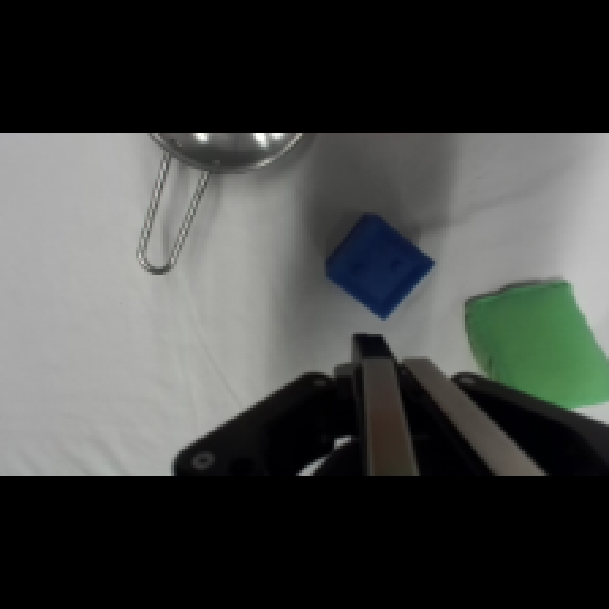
Q: Taking 0.8 metres as the threshold, is point (150, 417) beyond it from the camera?
A: no
Q: Taking 0.1 metres as the threshold, is point (224, 205) beyond it from the camera?
A: yes
Q: Taking 0.17 metres as the threshold, is point (69, 235) beyond it from the camera?
A: yes
Q: Taking 0.7 metres as the threshold, is point (148, 316) beyond it from the camera?
A: no
Q: Taking 0.1 metres as the threshold, is point (292, 270) beyond it from the camera?
A: yes
Q: Taking 0.2 metres as the threshold, is point (112, 411) beyond it from the camera?
A: yes
Q: What is the distance between the camera and point (281, 262) (metres)? Digits only.
A: 0.283
